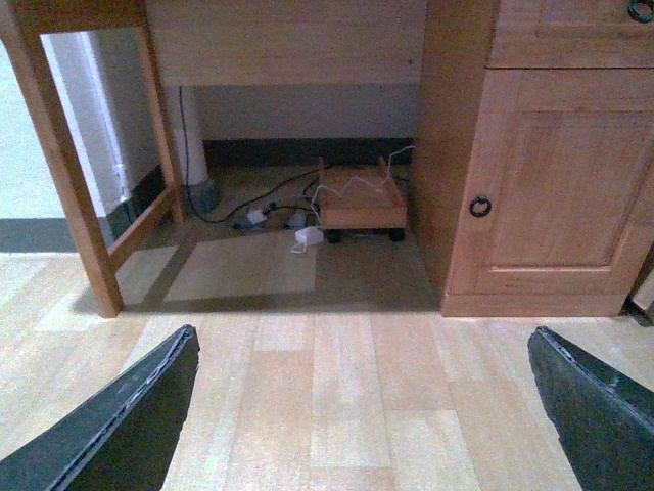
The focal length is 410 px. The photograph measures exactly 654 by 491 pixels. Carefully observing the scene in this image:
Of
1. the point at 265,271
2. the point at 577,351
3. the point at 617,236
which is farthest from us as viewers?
the point at 265,271

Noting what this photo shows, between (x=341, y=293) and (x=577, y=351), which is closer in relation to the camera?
(x=577, y=351)

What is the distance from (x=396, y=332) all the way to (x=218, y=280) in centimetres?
48.0

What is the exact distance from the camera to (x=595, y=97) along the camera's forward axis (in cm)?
69.4

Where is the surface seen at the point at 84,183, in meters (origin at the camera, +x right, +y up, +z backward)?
(-0.487, 0.134, -0.810)

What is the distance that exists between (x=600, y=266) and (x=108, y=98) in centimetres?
126.6

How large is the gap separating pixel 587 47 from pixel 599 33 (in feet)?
0.078

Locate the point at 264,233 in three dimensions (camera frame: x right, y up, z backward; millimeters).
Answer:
(-196, 52, -1269)

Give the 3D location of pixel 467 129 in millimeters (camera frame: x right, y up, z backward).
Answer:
(268, 231, -774)

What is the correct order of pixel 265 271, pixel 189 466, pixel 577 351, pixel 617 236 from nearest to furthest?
1. pixel 577 351
2. pixel 189 466
3. pixel 617 236
4. pixel 265 271

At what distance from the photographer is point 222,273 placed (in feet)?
3.572

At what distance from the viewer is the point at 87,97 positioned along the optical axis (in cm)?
100.8

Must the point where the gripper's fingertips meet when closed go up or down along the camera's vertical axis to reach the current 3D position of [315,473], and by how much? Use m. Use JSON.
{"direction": "down", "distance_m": 0.324}

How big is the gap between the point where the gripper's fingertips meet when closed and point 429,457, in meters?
0.648

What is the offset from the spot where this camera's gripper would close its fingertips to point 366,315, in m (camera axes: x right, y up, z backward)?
(0.082, -0.128, -0.841)

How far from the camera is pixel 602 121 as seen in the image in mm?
715

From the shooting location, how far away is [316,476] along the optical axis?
627mm

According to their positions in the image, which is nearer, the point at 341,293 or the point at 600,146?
the point at 600,146

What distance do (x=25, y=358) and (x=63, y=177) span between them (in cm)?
38.7

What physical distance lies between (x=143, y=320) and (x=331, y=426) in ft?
1.669

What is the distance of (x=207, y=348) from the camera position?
2.812 ft

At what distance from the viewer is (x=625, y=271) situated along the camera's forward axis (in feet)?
2.888

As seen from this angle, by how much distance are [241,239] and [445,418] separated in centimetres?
77.4

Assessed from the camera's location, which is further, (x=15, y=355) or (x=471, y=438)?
(x=15, y=355)

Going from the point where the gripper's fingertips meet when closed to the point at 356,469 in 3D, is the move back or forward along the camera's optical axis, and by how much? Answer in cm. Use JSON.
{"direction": "forward", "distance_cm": 53.5}

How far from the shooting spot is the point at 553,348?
0.090 metres

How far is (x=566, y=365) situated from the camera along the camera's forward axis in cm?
8.5
